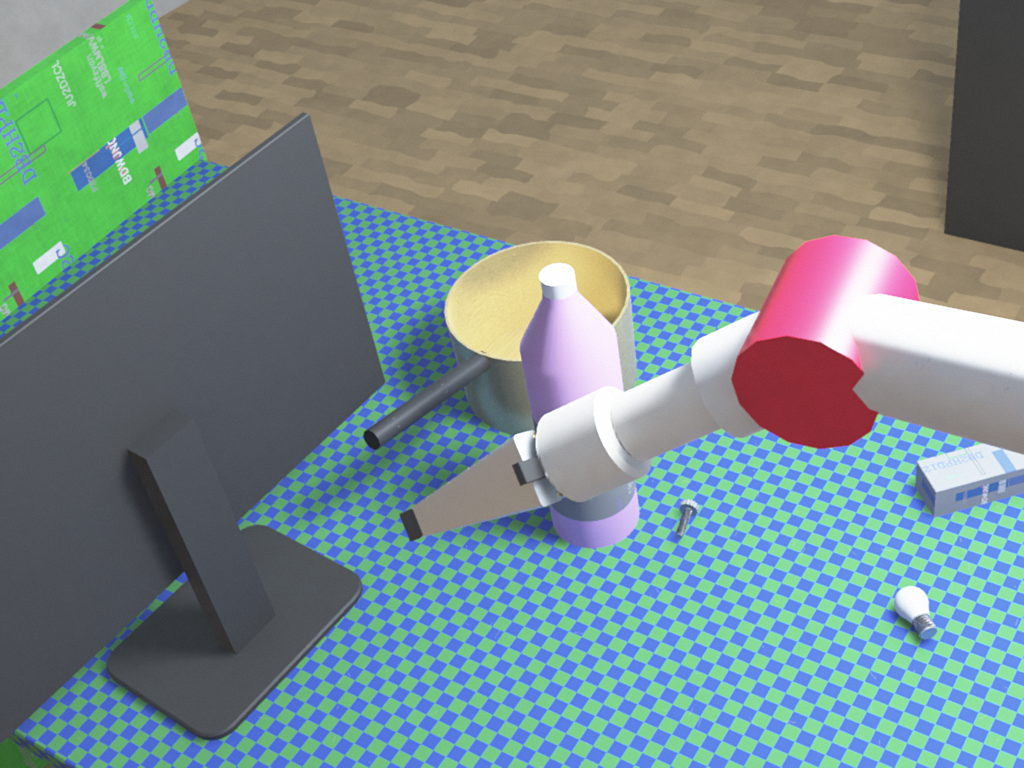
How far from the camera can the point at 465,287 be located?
157.8 cm

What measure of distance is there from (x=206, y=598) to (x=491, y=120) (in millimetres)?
2135

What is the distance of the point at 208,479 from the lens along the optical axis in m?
1.248

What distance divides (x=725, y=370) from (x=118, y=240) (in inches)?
51.98

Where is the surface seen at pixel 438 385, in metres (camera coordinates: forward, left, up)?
(1.424, 0.074, -0.002)

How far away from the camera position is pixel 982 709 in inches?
47.61

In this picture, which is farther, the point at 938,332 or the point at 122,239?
the point at 122,239

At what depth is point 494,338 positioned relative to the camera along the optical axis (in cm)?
165.1

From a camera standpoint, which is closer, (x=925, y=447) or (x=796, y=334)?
(x=796, y=334)

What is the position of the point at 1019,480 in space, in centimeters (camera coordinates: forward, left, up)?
(136.0, -48.5, -9.2)

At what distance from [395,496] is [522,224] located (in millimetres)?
1536

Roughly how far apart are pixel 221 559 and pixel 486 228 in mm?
1752

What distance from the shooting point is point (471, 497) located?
2.975 feet

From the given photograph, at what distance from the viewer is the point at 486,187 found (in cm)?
307.8

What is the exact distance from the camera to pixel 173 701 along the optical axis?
1.331m

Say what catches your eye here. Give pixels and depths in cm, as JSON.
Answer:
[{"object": "bulb", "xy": [915, 610], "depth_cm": 126.4}, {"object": "bolt", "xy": [687, 512], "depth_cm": 140.4}]

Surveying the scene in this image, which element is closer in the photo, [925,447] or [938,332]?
[938,332]

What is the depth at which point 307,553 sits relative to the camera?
4.734ft
